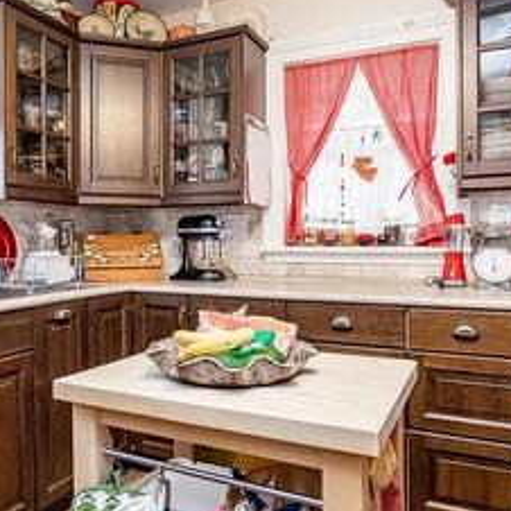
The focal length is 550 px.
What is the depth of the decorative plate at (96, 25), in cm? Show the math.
Edge pixels: (78, 24), (114, 26)
Physical size ≈ 19.6 cm
Size in the image = √((114 − 78)² + (26 − 24)²) = 36 px
Depth = focal length × physical size ÷ size in the image = 550 × 19.6 ÷ 36 = 299.4 cm
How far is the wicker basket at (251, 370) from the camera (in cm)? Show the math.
Edge pixels: (146, 353), (316, 354)
Physical size ≈ 34.9 cm
Size in the image = √((316 − 146)² + (354 − 353)²) = 170 px
Depth = focal length × physical size ÷ size in the image = 550 × 34.9 ÷ 170 = 112.9 cm
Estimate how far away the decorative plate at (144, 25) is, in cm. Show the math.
Edge pixels: (125, 26), (167, 26)
Physical size ≈ 23.4 cm
Size in the image = 167 − 125 = 42 px
Depth = focal length × physical size ÷ size in the image = 550 × 23.4 ÷ 42 = 306.4 cm
